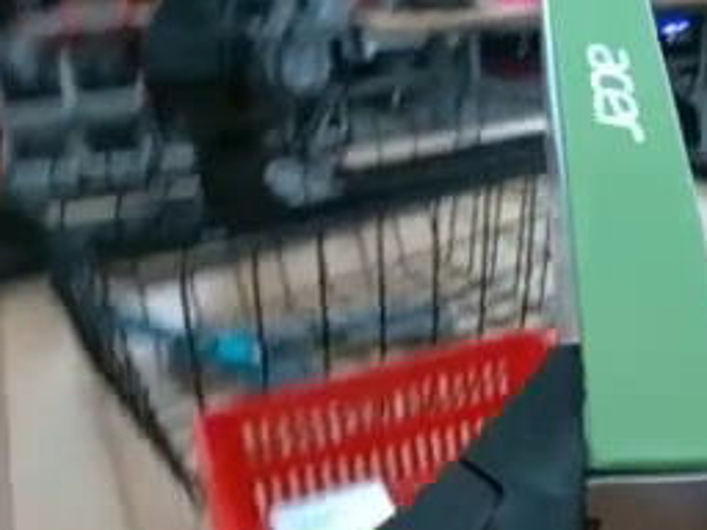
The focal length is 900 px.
The distance from the camera to the point at (288, 208) exceeds that to the point at (705, 379) by 668 mm.
The distance of the point at (321, 423) from the point at (59, 420) is about 182 mm.
Measured from the camera, the point at (584, 216) is 94 mm away.
The camera sees the point at (702, 368) at a depth of 78 mm.
The straight-line distance between the point at (705, 379) and the point at (288, 208) is 675 mm.
